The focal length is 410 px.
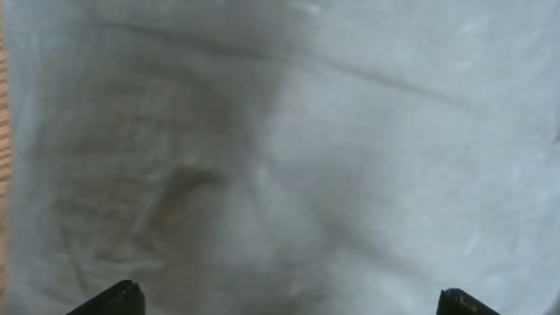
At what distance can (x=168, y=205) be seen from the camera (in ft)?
0.599

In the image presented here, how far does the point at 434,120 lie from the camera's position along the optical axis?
18.2 centimetres

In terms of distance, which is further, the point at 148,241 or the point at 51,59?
the point at 148,241

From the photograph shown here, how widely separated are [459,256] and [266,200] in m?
0.101

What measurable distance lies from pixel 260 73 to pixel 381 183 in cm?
7.4

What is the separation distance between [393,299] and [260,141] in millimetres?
104

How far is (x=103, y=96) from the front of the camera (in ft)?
0.559

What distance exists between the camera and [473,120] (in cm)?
18.3

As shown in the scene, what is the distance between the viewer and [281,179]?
18.3 cm

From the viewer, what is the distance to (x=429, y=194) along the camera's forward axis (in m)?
0.190

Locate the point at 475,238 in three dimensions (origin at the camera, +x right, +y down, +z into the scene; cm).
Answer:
(9.7, 4.0, 19.7)

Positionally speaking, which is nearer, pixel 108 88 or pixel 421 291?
pixel 108 88

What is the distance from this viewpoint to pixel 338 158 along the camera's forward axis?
183 millimetres

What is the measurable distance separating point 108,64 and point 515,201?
0.196 m

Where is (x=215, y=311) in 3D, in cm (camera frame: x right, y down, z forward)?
(-3.1, 7.4, 19.6)

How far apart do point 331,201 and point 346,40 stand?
0.072 metres

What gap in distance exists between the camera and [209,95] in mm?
173

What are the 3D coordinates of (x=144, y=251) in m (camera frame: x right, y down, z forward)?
(-0.062, 0.043, 0.187)

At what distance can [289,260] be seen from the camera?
193 mm

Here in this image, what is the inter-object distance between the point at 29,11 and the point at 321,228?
151mm
